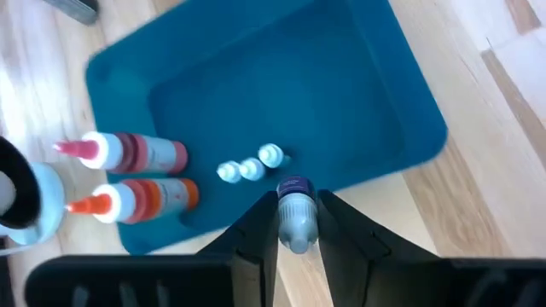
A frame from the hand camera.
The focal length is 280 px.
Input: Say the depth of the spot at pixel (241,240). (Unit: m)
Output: Approx. 0.066 meters
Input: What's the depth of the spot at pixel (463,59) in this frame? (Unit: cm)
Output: Approx. 21.9 centimeters
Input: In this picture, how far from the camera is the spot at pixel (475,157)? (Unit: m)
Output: Approx. 0.211 meters
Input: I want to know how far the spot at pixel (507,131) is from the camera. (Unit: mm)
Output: Approx. 206 millimeters
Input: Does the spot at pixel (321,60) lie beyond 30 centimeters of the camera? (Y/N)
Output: N
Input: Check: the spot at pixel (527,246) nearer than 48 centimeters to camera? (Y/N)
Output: Y
